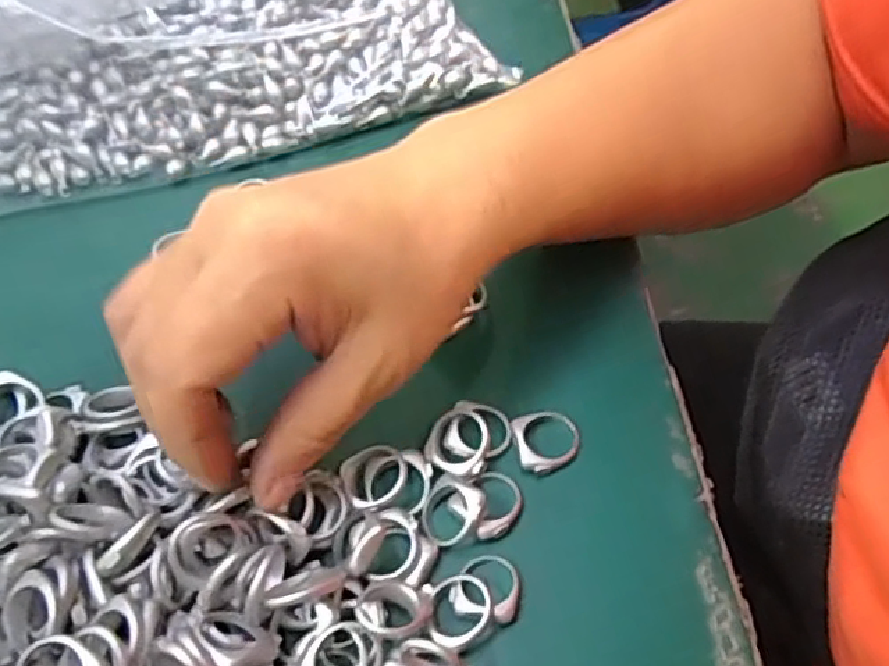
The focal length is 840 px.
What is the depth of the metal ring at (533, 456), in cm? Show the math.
Endpoints: (512, 437), (580, 437)
True span ≈ 2.3 cm
Apparent span = 580 − 512 = 68 px
Distance = focal length × true span / apparent span = 840 × 2.3 / 68 = 28.4 cm
